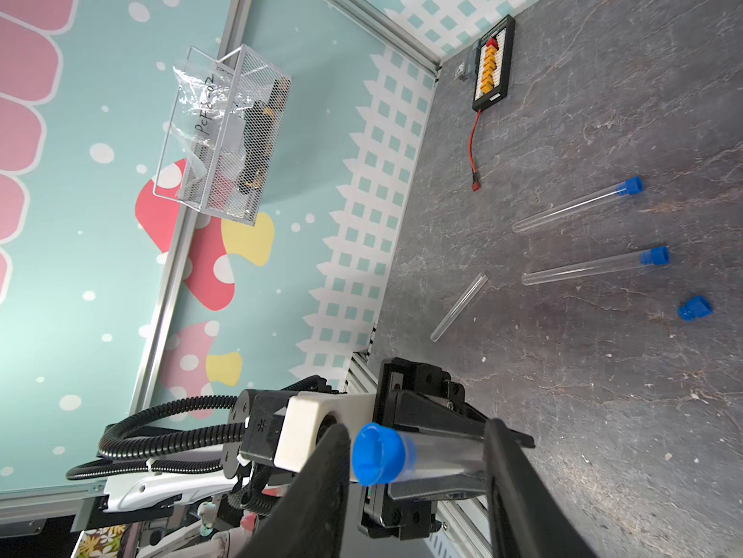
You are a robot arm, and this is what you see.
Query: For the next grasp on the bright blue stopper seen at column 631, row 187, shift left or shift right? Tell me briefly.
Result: Looks like right.
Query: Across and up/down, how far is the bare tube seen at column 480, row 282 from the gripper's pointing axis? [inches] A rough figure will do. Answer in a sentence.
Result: Go 4 in to the right and 6 in down.
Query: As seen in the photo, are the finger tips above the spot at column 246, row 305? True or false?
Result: False.
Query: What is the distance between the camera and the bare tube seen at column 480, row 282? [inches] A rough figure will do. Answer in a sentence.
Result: It's about 20 in away.
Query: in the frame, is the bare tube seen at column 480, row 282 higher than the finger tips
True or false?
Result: True.
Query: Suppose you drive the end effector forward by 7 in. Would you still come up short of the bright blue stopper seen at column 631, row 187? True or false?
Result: True.
